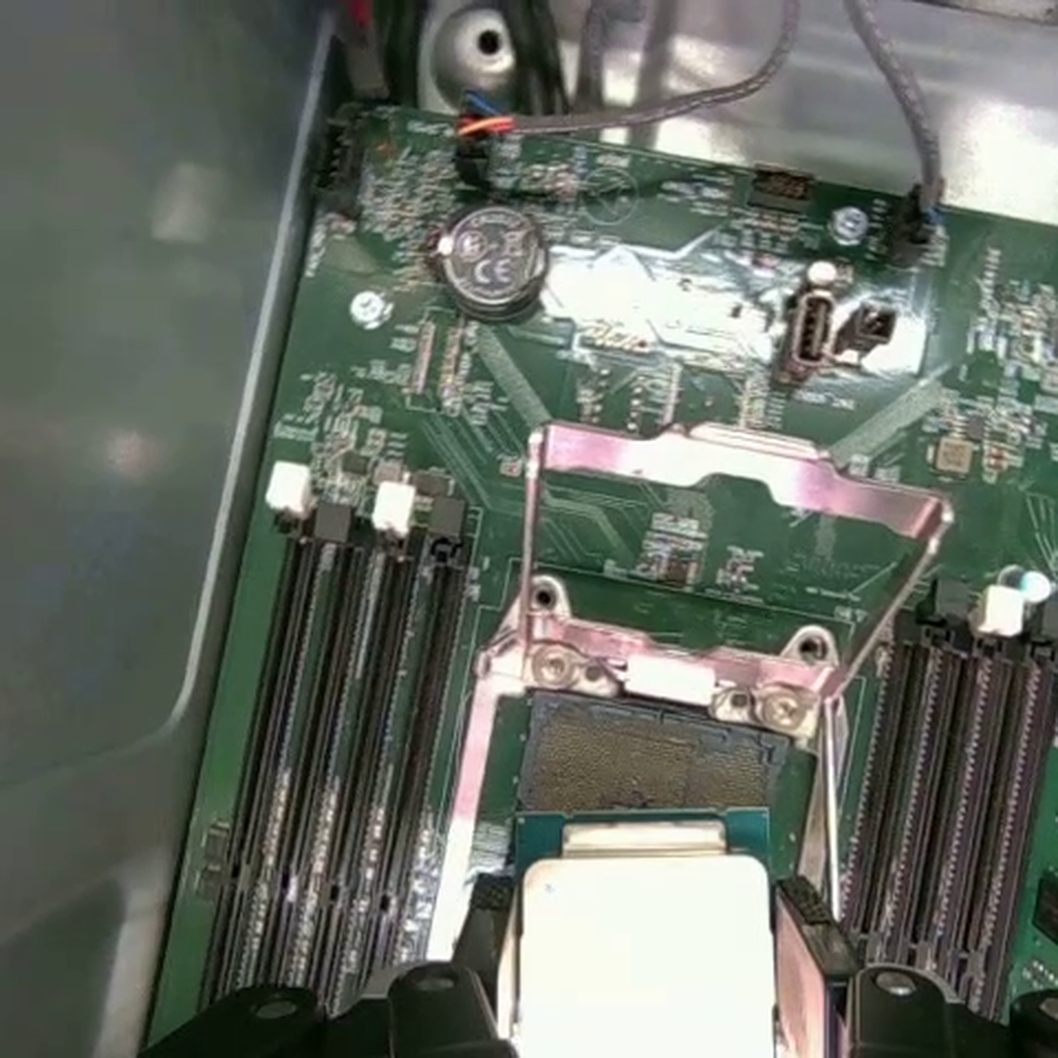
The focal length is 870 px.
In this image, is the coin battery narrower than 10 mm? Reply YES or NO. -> NO
